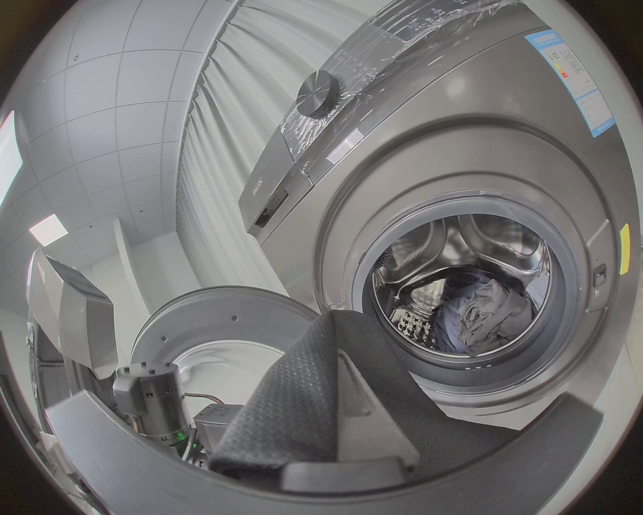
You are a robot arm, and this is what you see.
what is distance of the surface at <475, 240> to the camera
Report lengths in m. 0.331 m.
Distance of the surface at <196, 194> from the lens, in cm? 174.8 cm.
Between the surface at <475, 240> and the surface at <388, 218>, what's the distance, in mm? 322 mm.
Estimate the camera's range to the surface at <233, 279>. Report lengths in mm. 1787 mm.
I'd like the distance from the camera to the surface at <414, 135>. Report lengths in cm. 13.3 cm.
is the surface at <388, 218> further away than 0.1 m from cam Yes.
